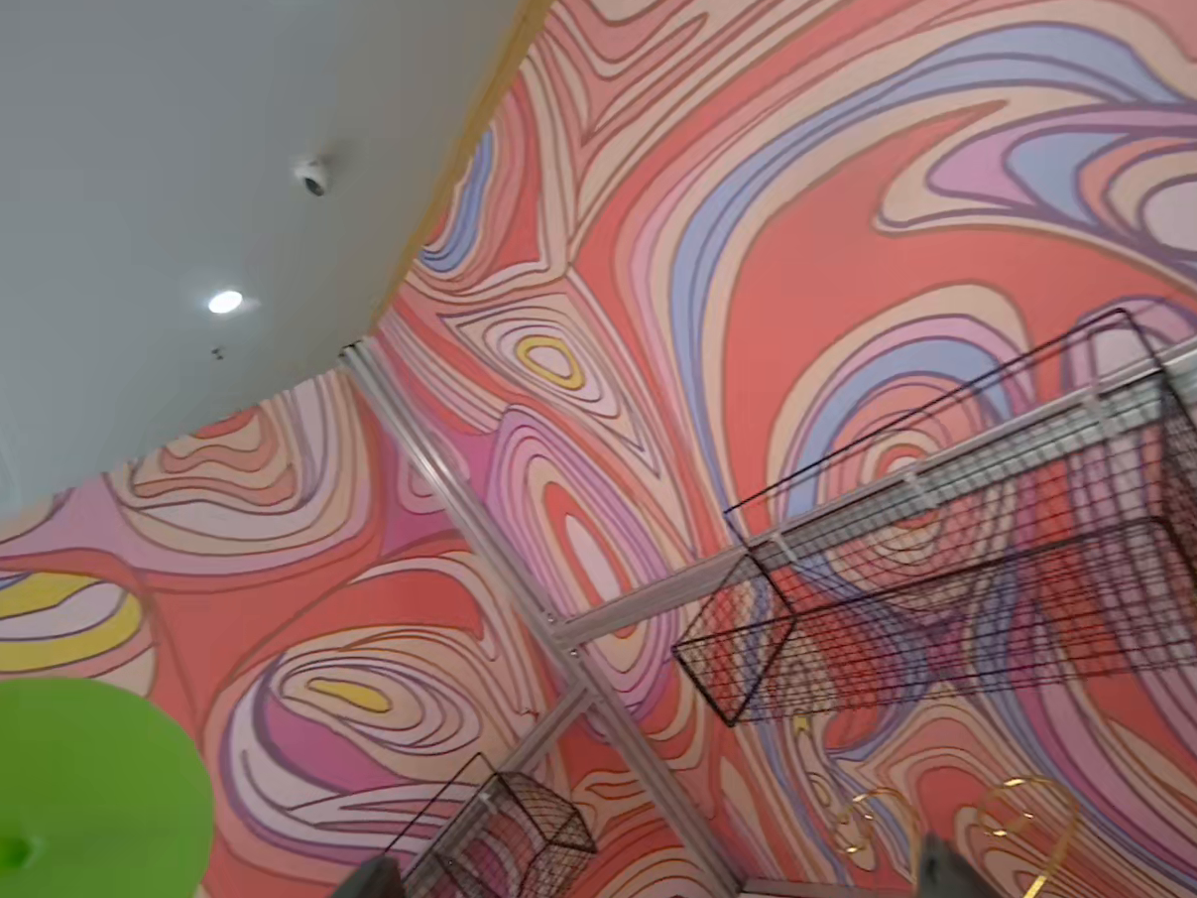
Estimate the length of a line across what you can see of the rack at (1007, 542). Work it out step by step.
Real size ≈ 28.0 cm
Edges: (926, 403), (971, 693)
Size in the image = sqrt((971 - 926)^2 + (693 - 403)^2) = 293 px
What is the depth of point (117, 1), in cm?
156.2
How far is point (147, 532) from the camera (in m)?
0.754
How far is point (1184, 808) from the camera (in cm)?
57.1
